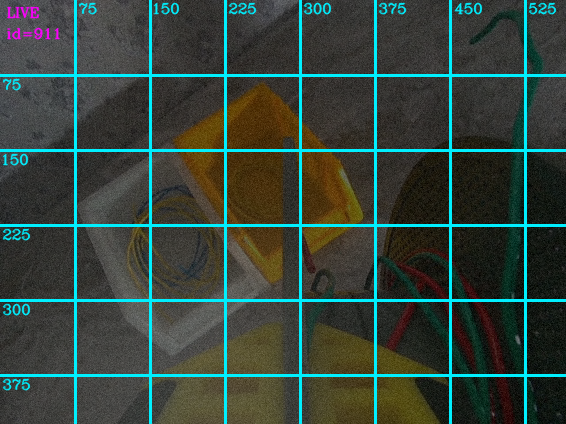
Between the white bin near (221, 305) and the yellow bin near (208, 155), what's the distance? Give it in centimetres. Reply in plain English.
I get 17.6cm.
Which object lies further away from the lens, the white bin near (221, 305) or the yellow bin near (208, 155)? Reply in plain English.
The yellow bin is more distant.
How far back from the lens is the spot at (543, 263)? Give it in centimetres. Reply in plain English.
I'd estimate 8.6cm.
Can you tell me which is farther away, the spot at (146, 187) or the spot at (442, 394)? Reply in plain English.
The spot at (146, 187) is farther.
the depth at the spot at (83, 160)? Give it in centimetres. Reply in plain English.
It's 47.1cm away.
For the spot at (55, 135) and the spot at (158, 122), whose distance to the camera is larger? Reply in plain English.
The spot at (158, 122), I'd say.
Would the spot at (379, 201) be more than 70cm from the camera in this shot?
no
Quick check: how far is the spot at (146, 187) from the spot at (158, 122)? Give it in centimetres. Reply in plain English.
About 15.2cm apart.
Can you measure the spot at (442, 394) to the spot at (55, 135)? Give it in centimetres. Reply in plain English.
Best guess: 49.3cm.
